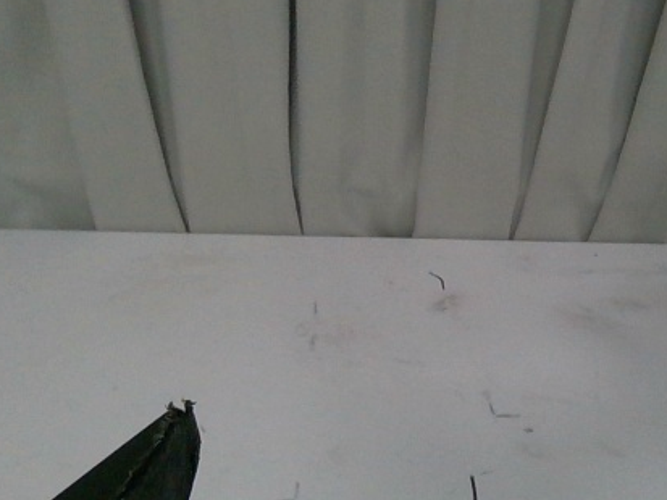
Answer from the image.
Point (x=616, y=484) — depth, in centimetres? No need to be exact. Around 40 cm
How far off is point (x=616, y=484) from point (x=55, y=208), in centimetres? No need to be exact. Around 61 cm
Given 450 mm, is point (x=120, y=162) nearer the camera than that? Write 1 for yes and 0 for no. 0
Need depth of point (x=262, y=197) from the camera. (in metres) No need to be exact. Around 0.68 m
